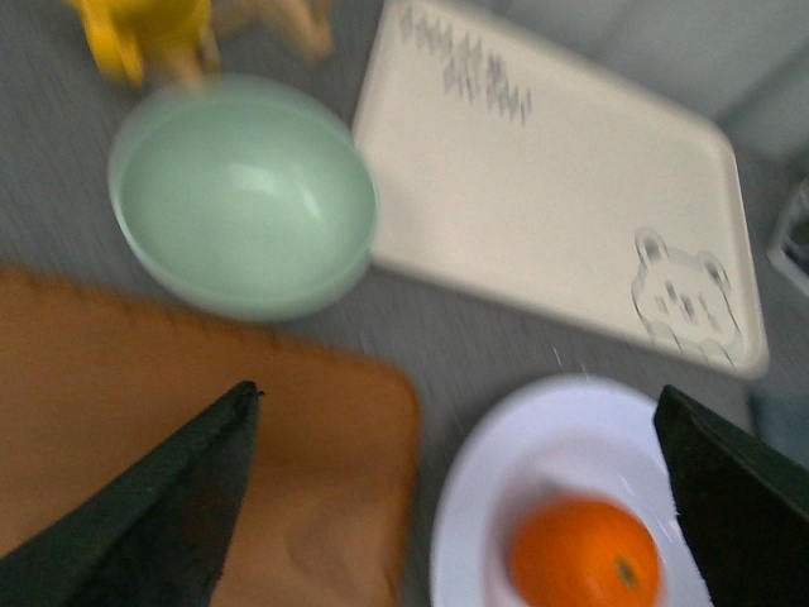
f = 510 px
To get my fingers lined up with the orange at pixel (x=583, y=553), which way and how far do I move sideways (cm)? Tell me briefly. Something like 7.9 centimeters right.
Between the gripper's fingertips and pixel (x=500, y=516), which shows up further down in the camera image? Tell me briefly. Pixel (x=500, y=516) is further down in the camera image.
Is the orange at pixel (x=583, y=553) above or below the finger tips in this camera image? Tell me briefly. The orange at pixel (x=583, y=553) appears below the finger tips in the camera image.
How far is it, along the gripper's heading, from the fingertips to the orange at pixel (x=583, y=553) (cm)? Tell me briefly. Close to 7.6 centimeters.
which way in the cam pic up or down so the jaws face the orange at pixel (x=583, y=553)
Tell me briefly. Nudge it down.
